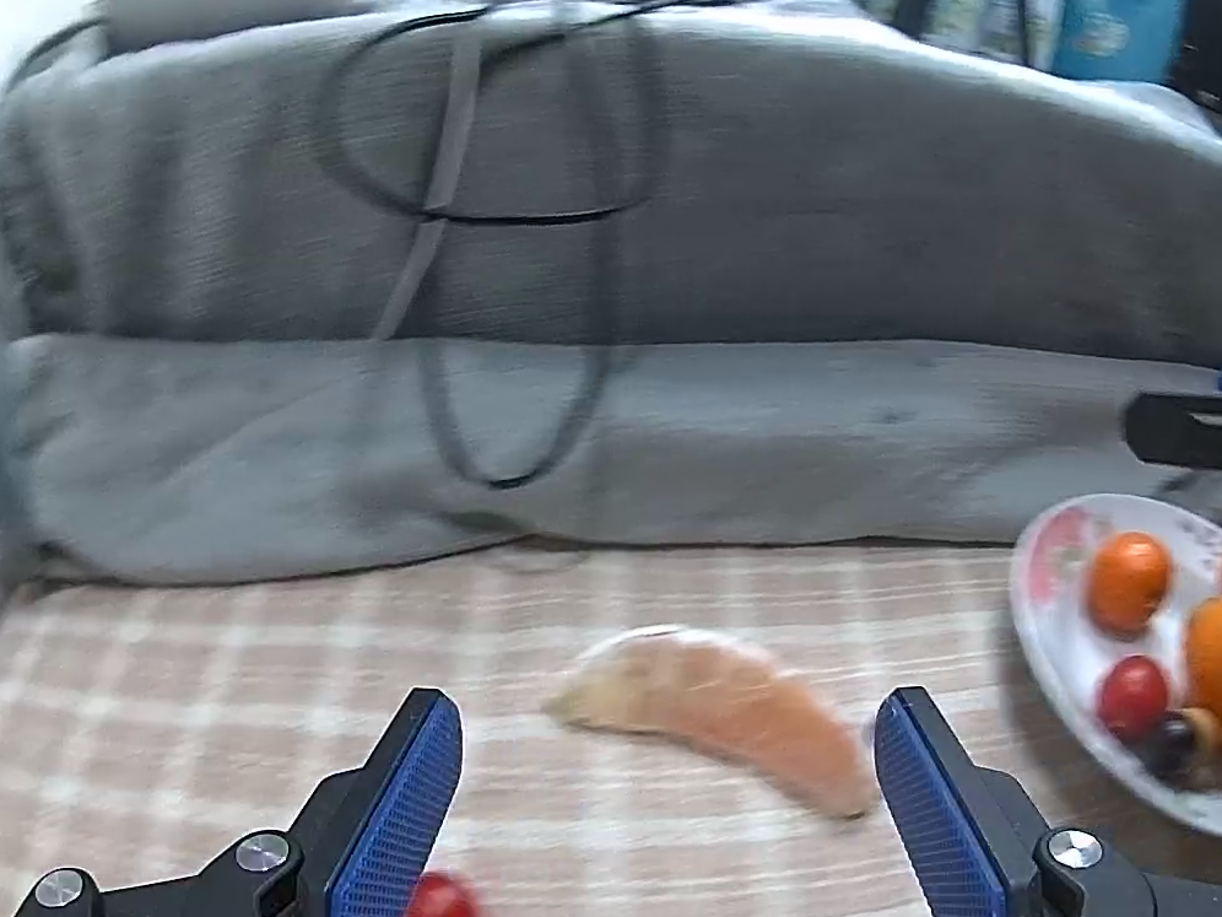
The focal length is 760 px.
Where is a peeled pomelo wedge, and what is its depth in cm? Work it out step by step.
Location: (728, 717)
Endpoints: (709, 757), (749, 644)
Apparent span = sqrt((749 - 709)**2 + (757 - 644)**2) = 120 px
Physical span ~ 4.0 cm
Distance = focal length * physical span / apparent span = 760 * 4.0 / 120 = 25.3 cm
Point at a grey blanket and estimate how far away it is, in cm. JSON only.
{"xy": [685, 279], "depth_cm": 29.7}
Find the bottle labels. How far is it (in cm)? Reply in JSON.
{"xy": [1099, 41], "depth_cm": 51.3}
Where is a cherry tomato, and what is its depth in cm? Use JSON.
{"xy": [442, 913], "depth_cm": 17.4}
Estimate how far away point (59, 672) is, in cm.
22.3
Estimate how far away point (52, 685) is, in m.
0.22
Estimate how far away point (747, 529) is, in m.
0.31
